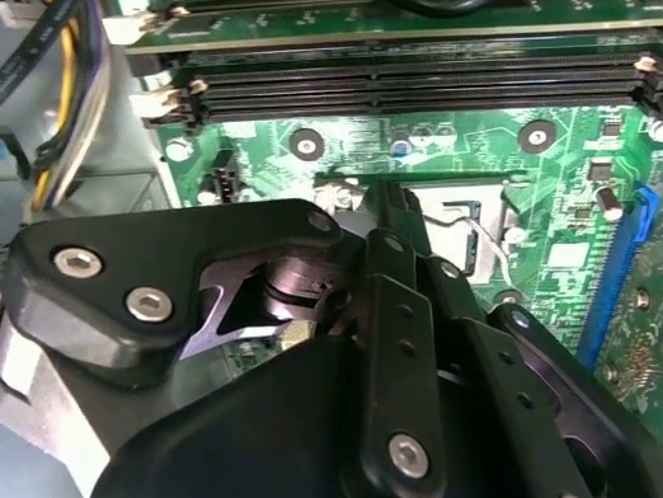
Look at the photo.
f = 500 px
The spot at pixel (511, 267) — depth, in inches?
7.7 inches.
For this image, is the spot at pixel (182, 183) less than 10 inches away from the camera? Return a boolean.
true
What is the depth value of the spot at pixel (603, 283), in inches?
About 7.6 inches.
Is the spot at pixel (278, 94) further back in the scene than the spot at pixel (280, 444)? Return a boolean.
true
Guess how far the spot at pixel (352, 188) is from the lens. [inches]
Somewhere near 6.9 inches.
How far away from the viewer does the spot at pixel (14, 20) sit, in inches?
I'd say 5.6 inches.
